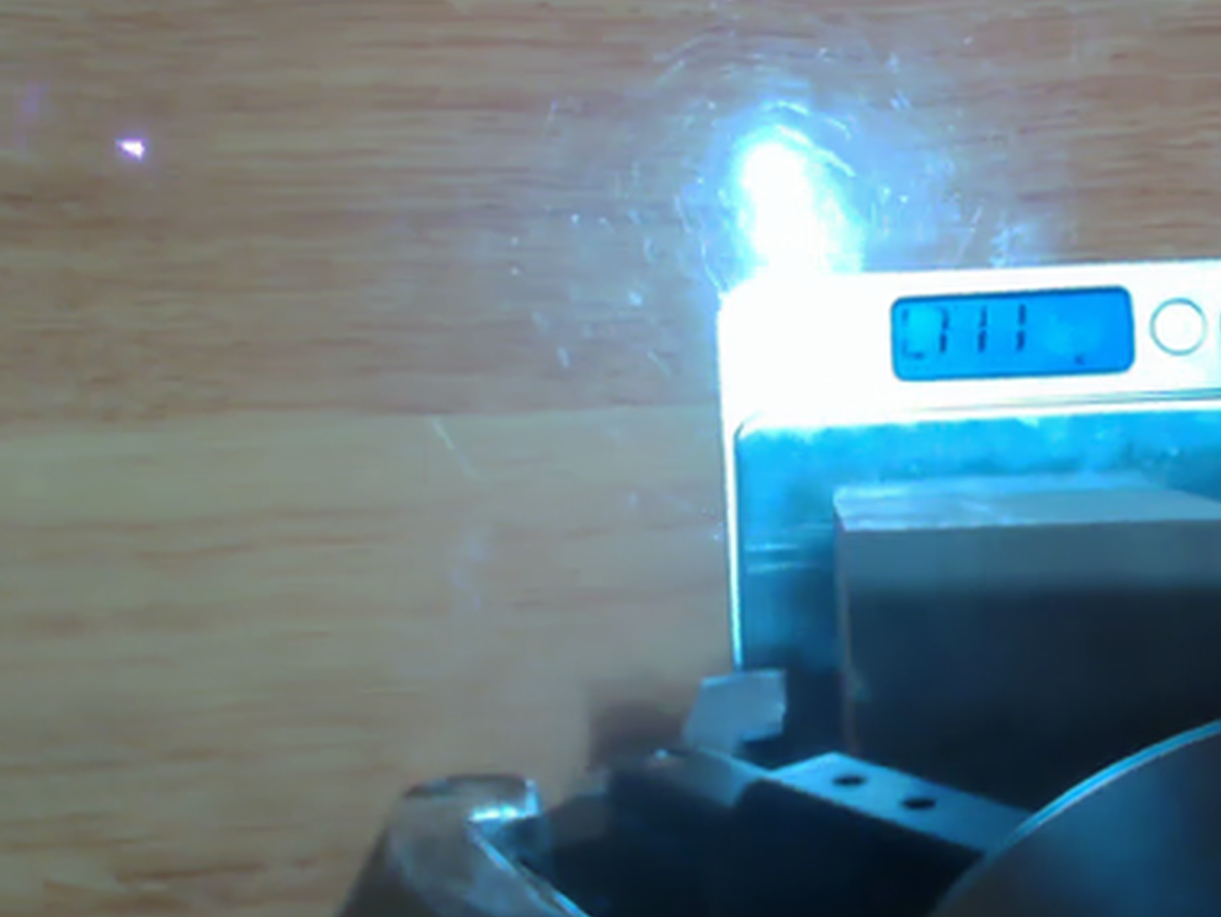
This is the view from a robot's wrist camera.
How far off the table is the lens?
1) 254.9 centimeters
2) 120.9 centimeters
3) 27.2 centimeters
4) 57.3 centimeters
3) 27.2 centimeters

